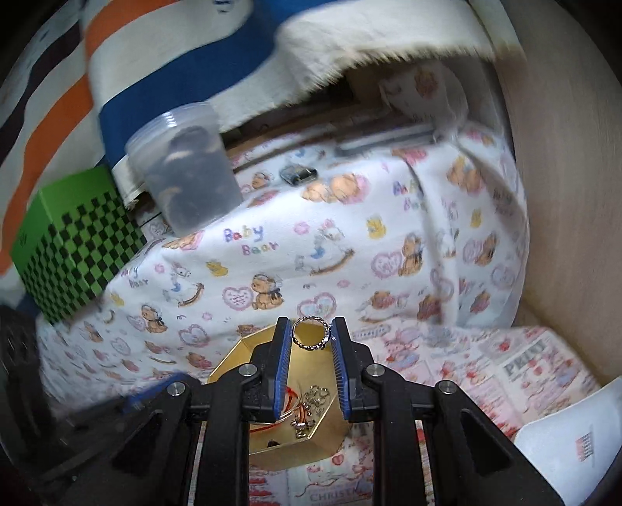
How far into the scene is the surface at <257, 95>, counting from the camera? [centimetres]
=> 19.5 cm
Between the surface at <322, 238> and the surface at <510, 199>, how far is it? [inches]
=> 7.7 in
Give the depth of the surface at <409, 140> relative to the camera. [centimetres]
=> 17.9 cm
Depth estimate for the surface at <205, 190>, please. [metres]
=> 0.177 m
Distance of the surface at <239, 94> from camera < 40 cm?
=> Yes
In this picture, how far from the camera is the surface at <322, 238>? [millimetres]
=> 173 mm
